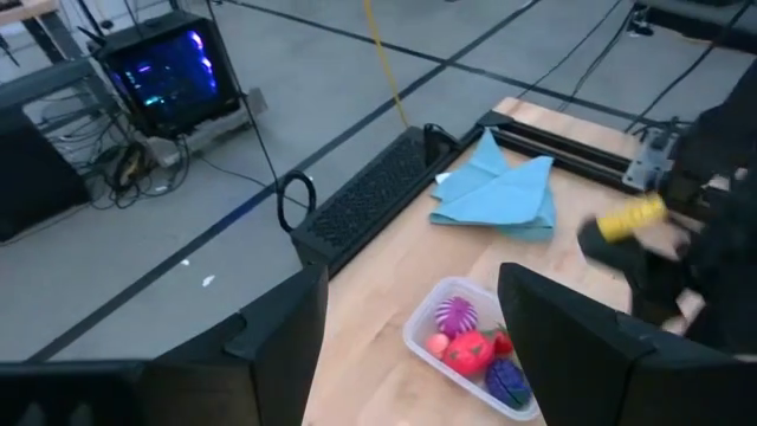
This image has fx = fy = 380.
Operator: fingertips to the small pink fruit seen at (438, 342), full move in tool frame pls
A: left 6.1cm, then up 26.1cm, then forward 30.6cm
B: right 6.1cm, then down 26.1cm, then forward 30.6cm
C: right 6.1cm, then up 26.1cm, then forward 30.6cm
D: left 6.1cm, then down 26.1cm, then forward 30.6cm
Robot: B
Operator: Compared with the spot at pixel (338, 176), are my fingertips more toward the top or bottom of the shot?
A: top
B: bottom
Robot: B
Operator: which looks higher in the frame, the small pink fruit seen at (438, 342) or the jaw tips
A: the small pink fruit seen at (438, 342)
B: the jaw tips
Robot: B
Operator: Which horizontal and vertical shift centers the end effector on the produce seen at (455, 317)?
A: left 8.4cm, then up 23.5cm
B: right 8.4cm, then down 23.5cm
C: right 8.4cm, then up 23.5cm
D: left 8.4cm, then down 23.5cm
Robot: B
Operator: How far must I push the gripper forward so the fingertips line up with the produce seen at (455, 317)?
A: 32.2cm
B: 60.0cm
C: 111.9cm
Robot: A
